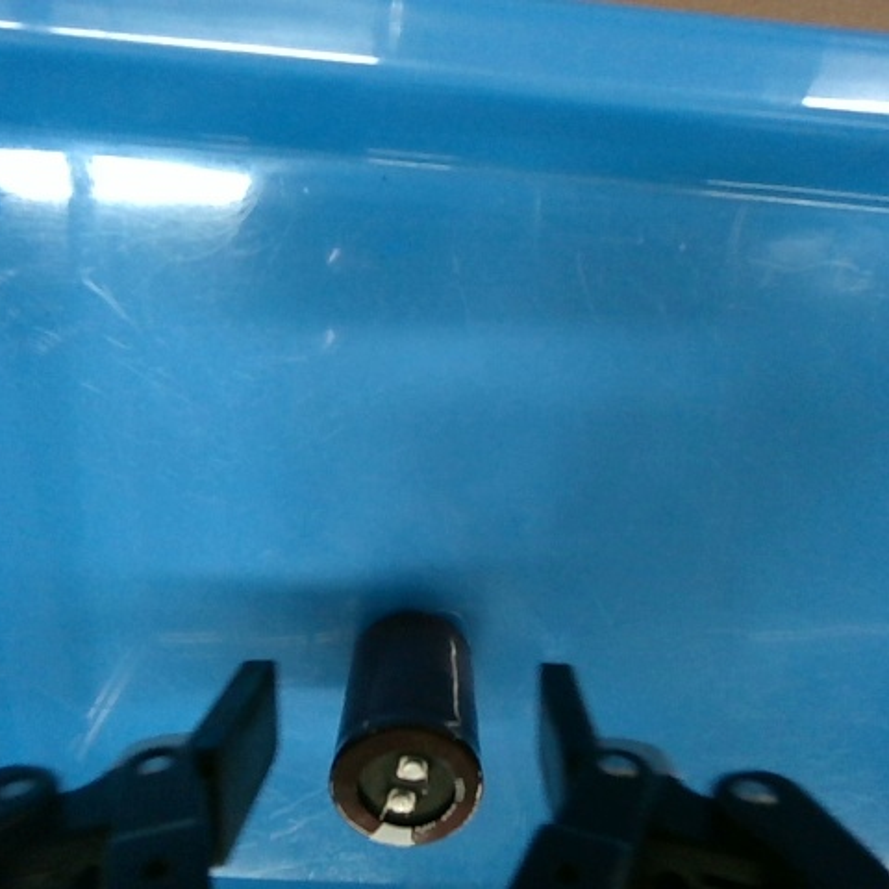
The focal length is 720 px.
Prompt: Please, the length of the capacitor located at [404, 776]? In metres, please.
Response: 0.048 m

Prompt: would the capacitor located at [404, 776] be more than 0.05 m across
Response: Nope

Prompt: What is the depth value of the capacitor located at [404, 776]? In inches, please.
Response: 5.4 in

